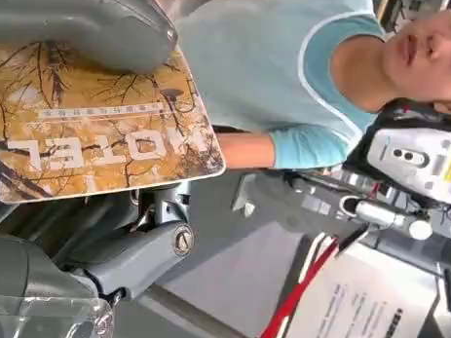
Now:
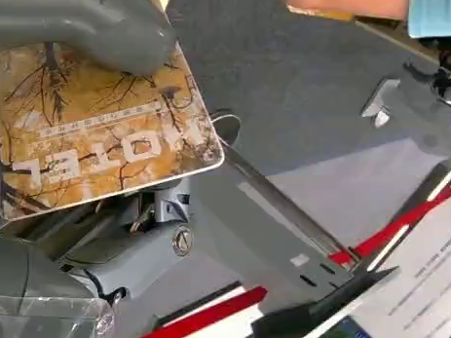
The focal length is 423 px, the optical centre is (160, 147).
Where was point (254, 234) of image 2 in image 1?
out of view
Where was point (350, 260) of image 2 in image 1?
out of view
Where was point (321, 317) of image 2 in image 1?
out of view
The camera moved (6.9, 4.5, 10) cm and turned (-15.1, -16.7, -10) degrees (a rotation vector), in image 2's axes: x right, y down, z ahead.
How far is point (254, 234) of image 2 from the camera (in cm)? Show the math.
Match in image 1: out of view, so can't triangulate
Depth ≈ 125.5 cm
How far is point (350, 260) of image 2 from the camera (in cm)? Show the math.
Match in image 1: out of view, so can't triangulate
Depth ≈ 164.5 cm
